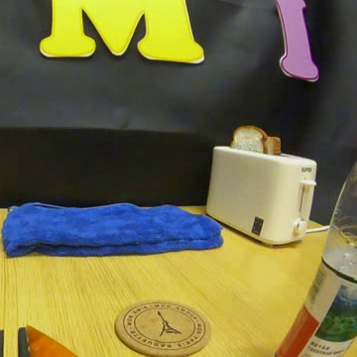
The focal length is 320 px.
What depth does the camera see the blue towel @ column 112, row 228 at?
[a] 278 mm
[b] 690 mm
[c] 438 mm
[c]
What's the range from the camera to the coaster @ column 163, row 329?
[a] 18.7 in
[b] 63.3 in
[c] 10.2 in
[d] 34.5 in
[c]
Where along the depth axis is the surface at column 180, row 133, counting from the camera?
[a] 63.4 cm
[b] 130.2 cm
[a]
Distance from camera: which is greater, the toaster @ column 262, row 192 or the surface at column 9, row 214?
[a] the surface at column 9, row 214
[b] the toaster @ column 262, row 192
[b]
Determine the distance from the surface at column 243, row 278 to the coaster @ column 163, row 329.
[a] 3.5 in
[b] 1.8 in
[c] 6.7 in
[c]
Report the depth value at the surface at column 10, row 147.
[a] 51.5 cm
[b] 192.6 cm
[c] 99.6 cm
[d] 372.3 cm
[a]
